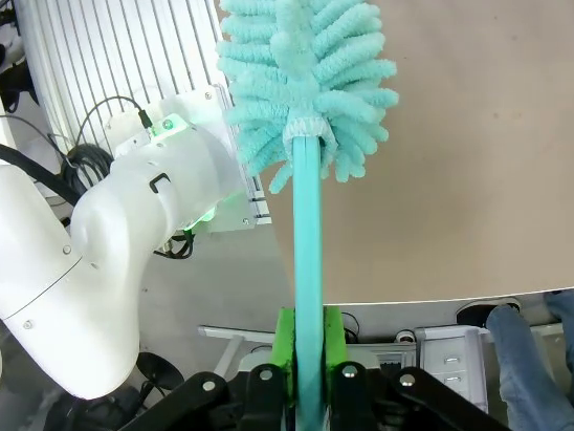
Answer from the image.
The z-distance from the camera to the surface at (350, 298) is 50.0 centimeters.
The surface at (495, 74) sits 30.9 centimeters from the camera.
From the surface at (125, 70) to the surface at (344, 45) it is 55.0 centimeters.
